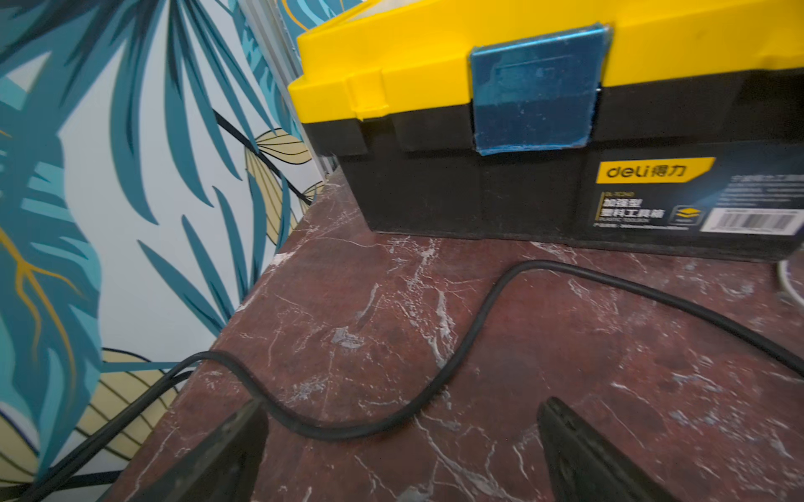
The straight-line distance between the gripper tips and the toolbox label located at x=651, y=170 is twenty centimetres.
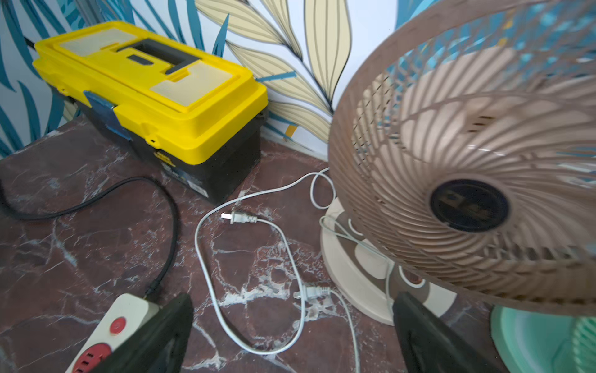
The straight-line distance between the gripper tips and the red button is twenty-eight centimetres.
